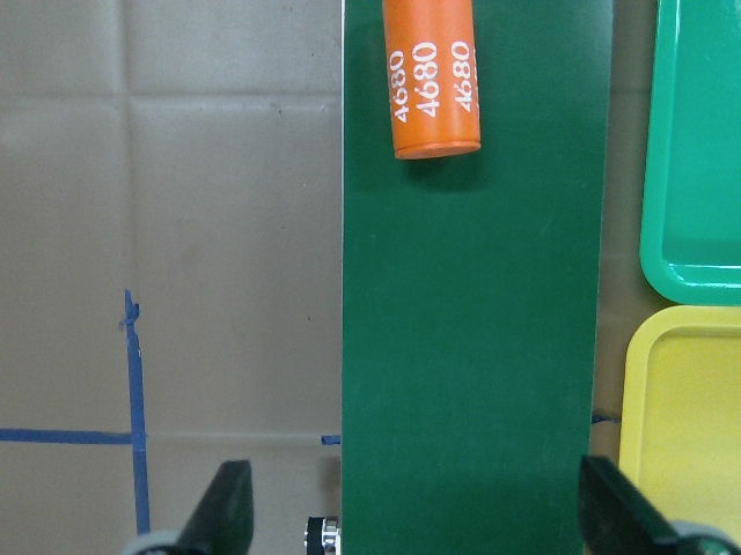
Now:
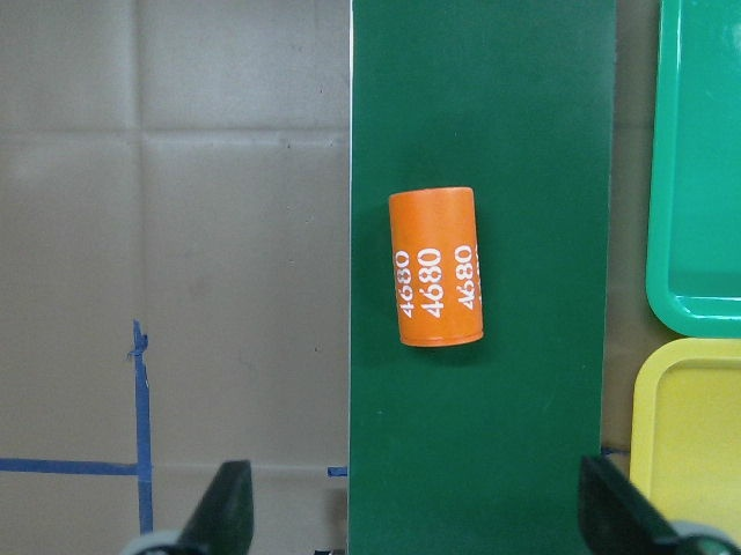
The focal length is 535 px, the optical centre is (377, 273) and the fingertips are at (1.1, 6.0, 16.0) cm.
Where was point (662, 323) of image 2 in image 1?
[655, 290]
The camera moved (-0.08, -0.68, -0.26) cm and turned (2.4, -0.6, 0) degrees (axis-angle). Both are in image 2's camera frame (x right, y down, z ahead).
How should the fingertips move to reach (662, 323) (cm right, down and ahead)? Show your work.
In image 1: (655, 290)
Lens distortion: small
Corrected for the turn = (655, 290) rotated by (-2.4, 0.6, 0) degrees = (663, 313)
Disparity in y = 313 − 323 = -10 px
Pixels from centre = 313 − 273 = 40 px
Depth = (focal length × move down − pixels from centre × move ahead) ÷ disparity = (535 × (-0.68) − 40 × (-0.26)) ÷ (-10) = (-363.8 − (-10.4)) ÷ (-10) = -353.4 ÷ (-10) = 35.3 cm
Right of the camera = (x − centre x) × depth ÷ focal length = (662 − 377) × 35.3 ÷ 535 = 18.8 cm
Down from the camera = (y − centre y) × depth ÷ focal length = (323 − 273) × 35.3 ÷ 535 = 3.3 cm
Offset = (right, down, depth) − fingertips = (18.8, 3.3, 35.3) − (1.1, 6.0, 16.0) = (17.7, -2.7, 19.3) cm
Between the fingers? no
